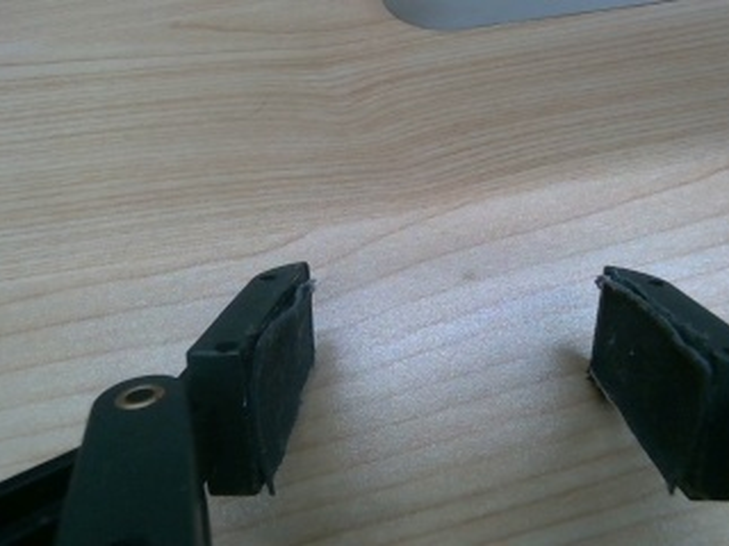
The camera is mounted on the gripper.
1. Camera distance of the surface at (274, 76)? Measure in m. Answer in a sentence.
The camera sees the surface at (274, 76) at a depth of 0.157 m.
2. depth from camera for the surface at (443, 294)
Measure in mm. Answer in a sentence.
The surface at (443, 294) is at a depth of 115 mm.
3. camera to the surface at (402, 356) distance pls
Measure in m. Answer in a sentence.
From the lens, the surface at (402, 356) is about 0.109 m away.
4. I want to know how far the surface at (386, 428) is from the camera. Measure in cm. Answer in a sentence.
The surface at (386, 428) lies at roughly 10.1 cm from the camera.
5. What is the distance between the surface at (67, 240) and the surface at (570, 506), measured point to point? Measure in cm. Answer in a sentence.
The surface at (570, 506) lies at a distance from the surface at (67, 240) of about 13.2 cm.
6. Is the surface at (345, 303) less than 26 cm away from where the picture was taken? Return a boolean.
True
